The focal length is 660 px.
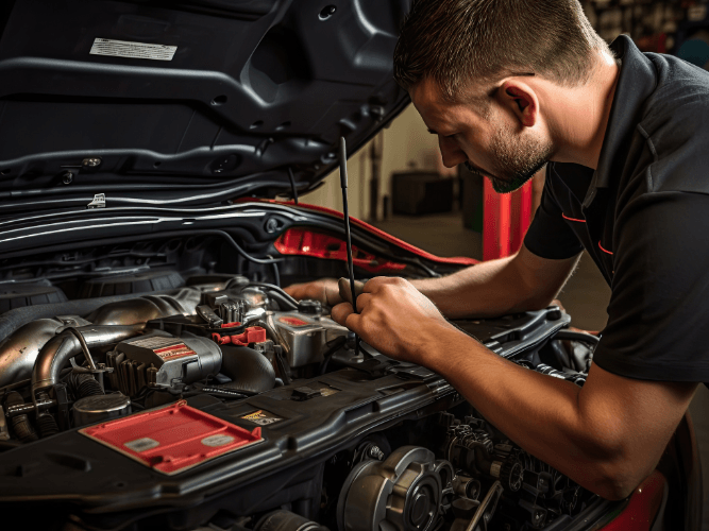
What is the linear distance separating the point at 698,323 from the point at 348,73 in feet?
3.93

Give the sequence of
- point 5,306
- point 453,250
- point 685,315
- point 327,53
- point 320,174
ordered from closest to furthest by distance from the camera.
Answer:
point 685,315 < point 5,306 < point 327,53 < point 320,174 < point 453,250

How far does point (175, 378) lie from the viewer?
1.13m

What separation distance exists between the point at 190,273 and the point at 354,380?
97cm

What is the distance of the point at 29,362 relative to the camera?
3.97 feet

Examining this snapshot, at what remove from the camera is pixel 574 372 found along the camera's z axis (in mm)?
1661

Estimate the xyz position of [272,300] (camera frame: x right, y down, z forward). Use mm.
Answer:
(-205, 87, 1653)

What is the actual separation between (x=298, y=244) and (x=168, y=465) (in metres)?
1.45

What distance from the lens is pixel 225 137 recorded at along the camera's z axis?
1.84 metres

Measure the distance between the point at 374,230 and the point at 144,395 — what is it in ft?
4.04

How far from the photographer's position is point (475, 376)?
1046mm

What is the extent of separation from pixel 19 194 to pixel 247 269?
70cm

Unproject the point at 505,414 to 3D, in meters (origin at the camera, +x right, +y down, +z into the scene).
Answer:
(0.23, 0.23, 1.02)

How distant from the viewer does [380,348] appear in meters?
1.15

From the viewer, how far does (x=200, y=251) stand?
2.00 metres

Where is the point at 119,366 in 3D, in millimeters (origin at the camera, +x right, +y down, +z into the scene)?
(-417, 180, 1164)

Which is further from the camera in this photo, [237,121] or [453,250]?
[453,250]

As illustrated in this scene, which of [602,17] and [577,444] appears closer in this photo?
[577,444]

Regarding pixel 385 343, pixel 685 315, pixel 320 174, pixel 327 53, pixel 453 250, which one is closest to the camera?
pixel 685 315

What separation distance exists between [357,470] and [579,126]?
0.65 meters

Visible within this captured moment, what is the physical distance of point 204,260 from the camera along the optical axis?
6.67 ft

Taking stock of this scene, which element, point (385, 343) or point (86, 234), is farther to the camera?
point (86, 234)

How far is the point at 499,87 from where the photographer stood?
3.33 feet
